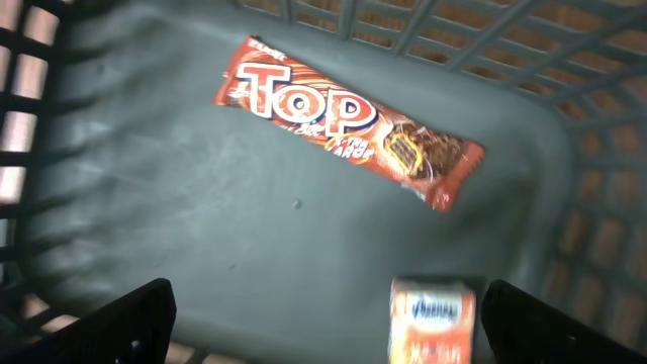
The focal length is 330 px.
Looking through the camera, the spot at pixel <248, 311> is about 0.239 metres away.
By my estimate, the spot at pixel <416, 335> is 0.217 metres from the camera.
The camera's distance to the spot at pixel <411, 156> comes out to 0.219 metres.
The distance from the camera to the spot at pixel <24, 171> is 0.212 metres.
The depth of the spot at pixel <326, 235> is 0.236 metres.
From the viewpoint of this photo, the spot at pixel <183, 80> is 0.225 metres away.
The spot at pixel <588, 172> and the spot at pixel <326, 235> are 0.179 metres apart.
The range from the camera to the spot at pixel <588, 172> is 0.212 metres.
